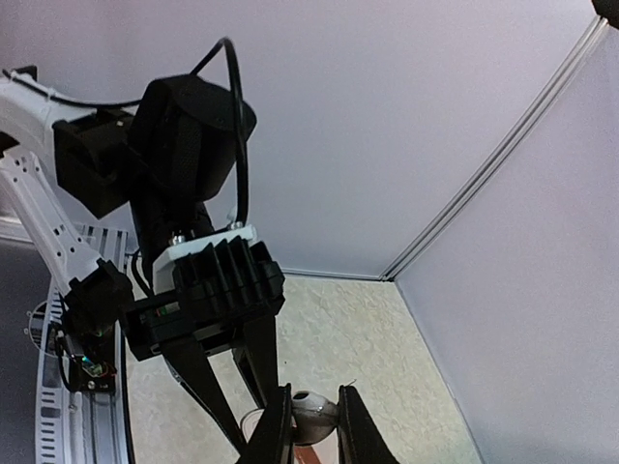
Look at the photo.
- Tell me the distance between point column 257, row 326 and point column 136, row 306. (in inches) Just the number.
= 2.6
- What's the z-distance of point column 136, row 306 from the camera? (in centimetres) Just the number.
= 15.5
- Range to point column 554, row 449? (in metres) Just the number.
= 0.464
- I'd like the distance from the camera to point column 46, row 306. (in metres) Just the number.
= 0.392
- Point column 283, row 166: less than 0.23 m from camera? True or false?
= false
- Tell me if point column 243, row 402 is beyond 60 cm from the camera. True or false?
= false
